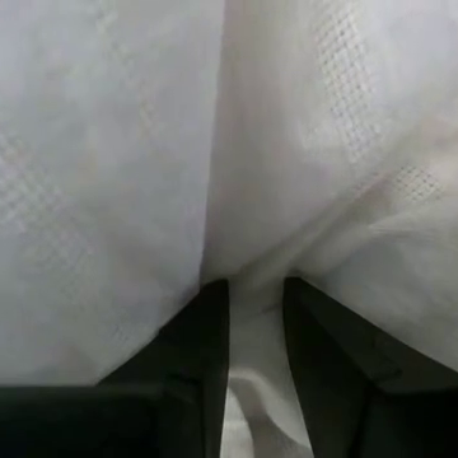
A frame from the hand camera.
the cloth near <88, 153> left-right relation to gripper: left
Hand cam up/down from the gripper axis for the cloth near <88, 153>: up
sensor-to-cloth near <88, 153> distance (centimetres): 7.9
